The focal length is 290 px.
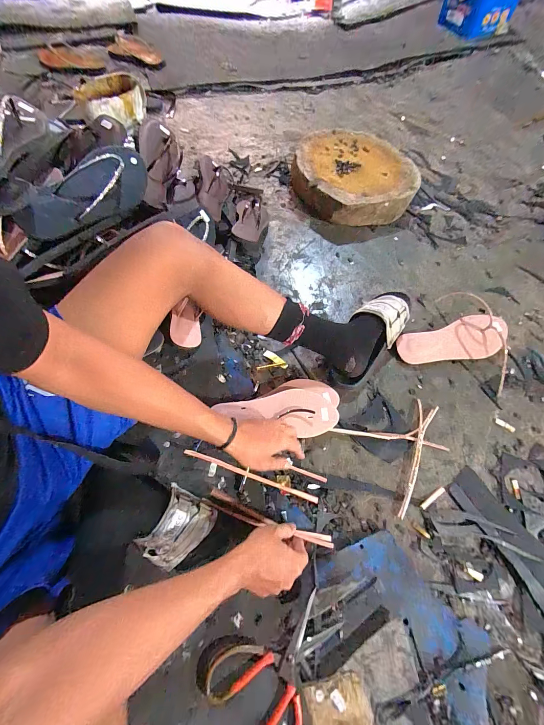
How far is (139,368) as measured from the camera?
0.35 meters

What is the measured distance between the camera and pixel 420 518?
1.683 feet

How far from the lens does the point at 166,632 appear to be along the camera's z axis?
0.29m

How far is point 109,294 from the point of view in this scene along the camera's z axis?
16.28 inches

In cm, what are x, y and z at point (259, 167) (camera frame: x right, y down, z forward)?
(-3.8, -62.0, 92.4)

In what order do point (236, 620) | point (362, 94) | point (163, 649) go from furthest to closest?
point (362, 94)
point (236, 620)
point (163, 649)

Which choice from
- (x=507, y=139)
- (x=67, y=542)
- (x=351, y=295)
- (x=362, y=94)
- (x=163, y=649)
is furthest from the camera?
(x=362, y=94)

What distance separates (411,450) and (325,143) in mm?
872

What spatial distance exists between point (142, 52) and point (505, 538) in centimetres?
174.1

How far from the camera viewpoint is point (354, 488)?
531mm

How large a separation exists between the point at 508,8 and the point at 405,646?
212.1cm

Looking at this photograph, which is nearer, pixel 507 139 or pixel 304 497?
pixel 304 497

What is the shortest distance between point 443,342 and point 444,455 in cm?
23.9

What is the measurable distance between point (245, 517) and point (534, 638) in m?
0.48

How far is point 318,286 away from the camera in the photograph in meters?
0.72

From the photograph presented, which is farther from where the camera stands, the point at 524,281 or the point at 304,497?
the point at 524,281

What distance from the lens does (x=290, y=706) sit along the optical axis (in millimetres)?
399

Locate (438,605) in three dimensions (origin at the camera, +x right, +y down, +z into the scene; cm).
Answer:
(26.5, 38.7, 46.2)

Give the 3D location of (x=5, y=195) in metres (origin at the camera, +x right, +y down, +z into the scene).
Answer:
(-0.401, -0.252, 0.438)

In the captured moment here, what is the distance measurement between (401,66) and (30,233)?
1617 millimetres

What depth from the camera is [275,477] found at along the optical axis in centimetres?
53.0

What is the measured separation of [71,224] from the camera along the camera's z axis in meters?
0.49
